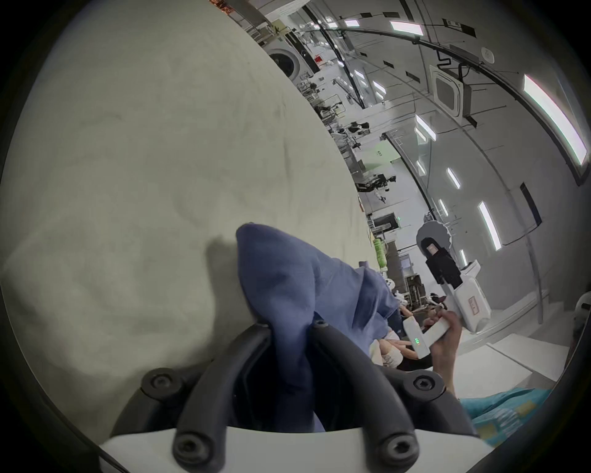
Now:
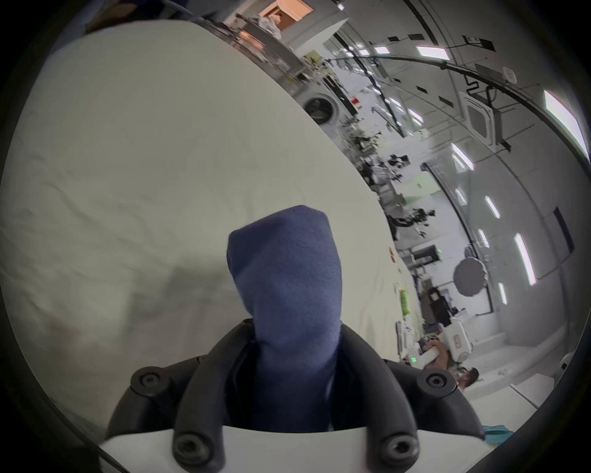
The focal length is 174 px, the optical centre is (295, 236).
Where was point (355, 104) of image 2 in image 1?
[318, 62]
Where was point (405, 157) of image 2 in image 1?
[366, 125]
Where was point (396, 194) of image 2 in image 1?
[355, 161]
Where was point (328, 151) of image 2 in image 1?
[287, 82]
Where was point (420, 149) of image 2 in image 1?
[381, 119]
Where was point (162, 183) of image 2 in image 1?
out of view
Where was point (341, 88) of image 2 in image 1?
[304, 45]
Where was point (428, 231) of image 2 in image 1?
[388, 197]
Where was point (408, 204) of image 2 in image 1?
[368, 171]
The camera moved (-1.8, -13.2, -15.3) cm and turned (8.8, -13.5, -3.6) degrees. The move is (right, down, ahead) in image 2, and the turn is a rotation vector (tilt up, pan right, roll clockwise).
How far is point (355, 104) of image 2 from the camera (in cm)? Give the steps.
In image 1: (318, 62)
Lens distortion: too large to triangulate
Depth ≈ 160.8 cm
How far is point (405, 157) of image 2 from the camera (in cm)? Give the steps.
In image 1: (366, 125)
Lens distortion: too large to triangulate
Depth ≈ 413.7 cm
